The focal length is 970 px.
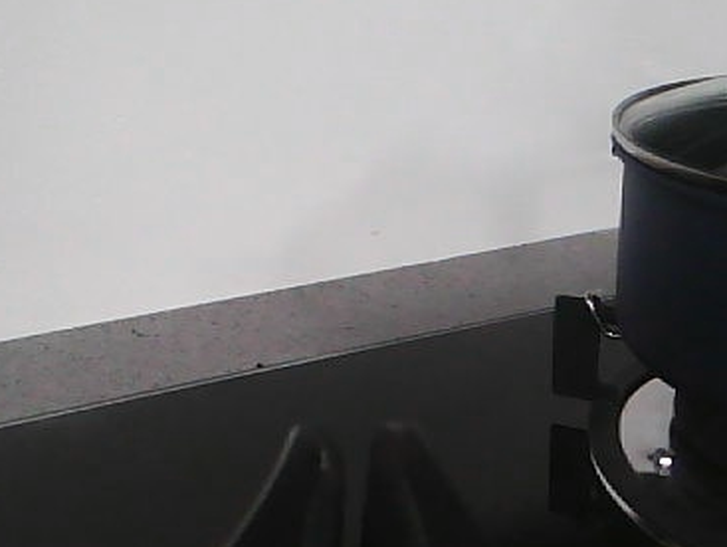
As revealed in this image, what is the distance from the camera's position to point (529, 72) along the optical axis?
1.953 ft

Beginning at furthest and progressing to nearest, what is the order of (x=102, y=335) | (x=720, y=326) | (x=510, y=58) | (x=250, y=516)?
(x=510, y=58) > (x=102, y=335) > (x=720, y=326) > (x=250, y=516)

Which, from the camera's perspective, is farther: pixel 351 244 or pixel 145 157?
pixel 351 244

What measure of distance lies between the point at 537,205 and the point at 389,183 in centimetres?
10.8

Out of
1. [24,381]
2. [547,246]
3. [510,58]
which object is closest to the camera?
[24,381]

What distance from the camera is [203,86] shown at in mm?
526

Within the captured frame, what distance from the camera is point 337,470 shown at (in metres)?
0.099

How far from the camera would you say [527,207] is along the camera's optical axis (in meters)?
0.633

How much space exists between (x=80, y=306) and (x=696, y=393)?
13.51 inches

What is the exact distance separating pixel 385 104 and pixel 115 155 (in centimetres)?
15.8

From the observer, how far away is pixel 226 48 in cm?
52.3

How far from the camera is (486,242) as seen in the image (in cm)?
63.3

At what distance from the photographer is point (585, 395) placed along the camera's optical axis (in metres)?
0.437

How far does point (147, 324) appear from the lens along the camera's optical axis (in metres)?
0.551

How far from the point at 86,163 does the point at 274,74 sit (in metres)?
0.113

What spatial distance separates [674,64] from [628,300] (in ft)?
1.021

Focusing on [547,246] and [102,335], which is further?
[547,246]

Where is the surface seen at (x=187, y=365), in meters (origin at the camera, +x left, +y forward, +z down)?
(0.092, 0.510, 0.048)

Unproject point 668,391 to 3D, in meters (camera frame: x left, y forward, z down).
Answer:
(-0.137, 0.445, 0.053)

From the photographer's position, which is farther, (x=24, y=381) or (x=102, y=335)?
(x=102, y=335)

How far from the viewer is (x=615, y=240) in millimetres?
633

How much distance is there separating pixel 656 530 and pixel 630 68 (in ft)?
1.117

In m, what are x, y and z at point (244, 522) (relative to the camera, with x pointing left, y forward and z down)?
(0.011, 0.090, 0.022)
